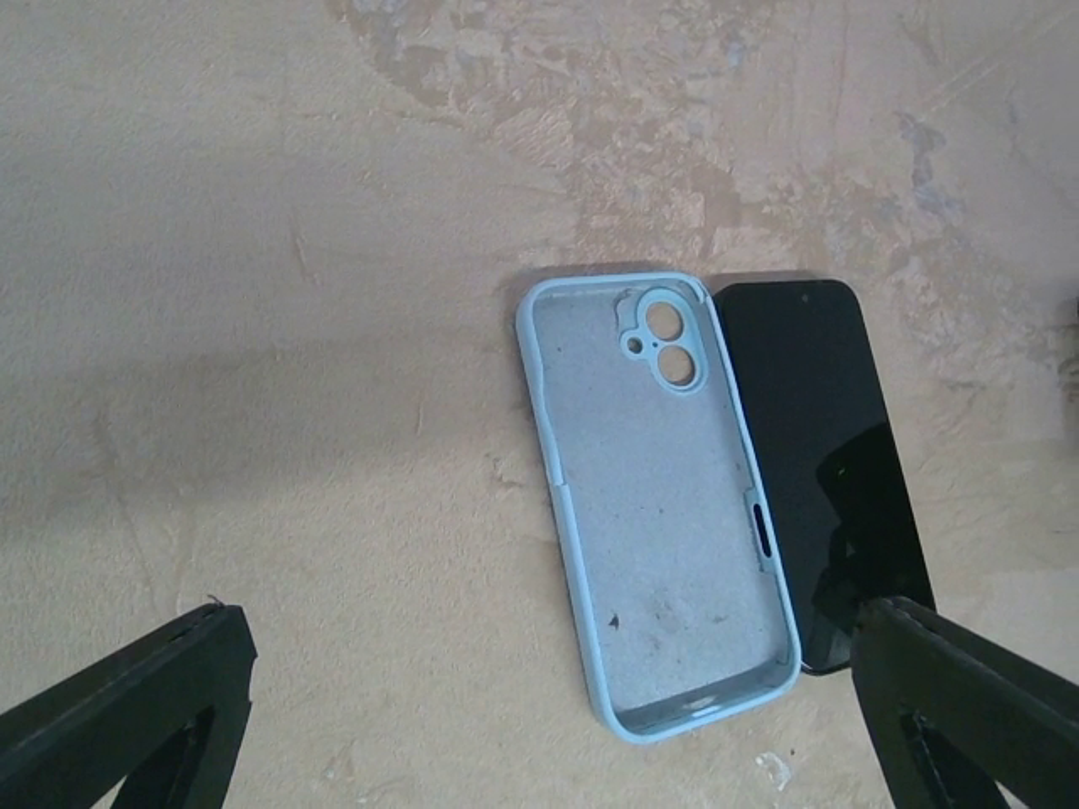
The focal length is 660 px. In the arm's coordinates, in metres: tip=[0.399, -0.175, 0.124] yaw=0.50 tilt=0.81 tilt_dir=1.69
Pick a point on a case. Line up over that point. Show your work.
Case: pixel (666, 506)
Going straight down, the gripper lands at: (417, 621)
Gap right in the image ≈ 0.084 m
Gap up in the image ≈ 0.036 m
Image right, in the arm's axes = (cos(yaw), sin(yaw)) = (cos(0.50), sin(0.50)) = (0.878, 0.479)
Image up, in the arm's axes = (-sin(yaw), cos(yaw)) = (-0.479, 0.878)
Move = gap right · image right + gap up · image up = 0.084 · (0.878, 0.479) + 0.036 · (-0.479, 0.878) = (0.057, 0.072) m
Goal = tip + move = (0.399, -0.175) + (0.057, 0.072) = (0.456, -0.103) m
Distance to move = √(0.057² + 0.072²) = 0.092 m
Lined up to begin with (within 0.02 m)? 0.092 ≥ 0.02, so no
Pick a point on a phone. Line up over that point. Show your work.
Phone: pixel (826, 455)
Going straight down, the gripper lands at: (417, 621)
Gap right in the image ≈ 0.152 m
Gap up in the image ≈ 0.057 m
Image right, in the arm's axes = (cos(yaw), sin(yaw)) = (cos(0.50), sin(0.50)) = (0.878, 0.479)
Image up, in the arm's axes = (-sin(yaw), cos(yaw)) = (-0.479, 0.878)
Move = gap right · image right + gap up · image up = 0.152 · (0.878, 0.479) + 0.057 · (-0.479, 0.878) = (0.106, 0.123) m
Goal = tip + move = (0.399, -0.175) + (0.106, 0.123) = (0.505, -0.052) m
Distance to move = √(0.106² + 0.123²) = 0.162 m
Lined up to begin with (within 0.02 m)? 0.162 ≥ 0.02, so no
